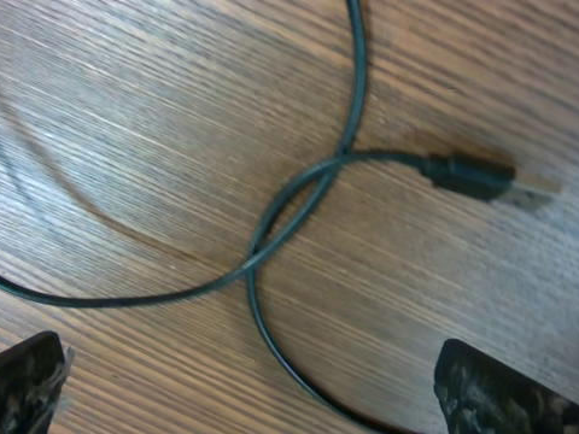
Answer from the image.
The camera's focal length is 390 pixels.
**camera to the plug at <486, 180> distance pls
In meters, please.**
0.114 meters

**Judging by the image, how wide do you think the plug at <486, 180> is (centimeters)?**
1.2 centimeters

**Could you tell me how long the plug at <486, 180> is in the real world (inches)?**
1.6 inches

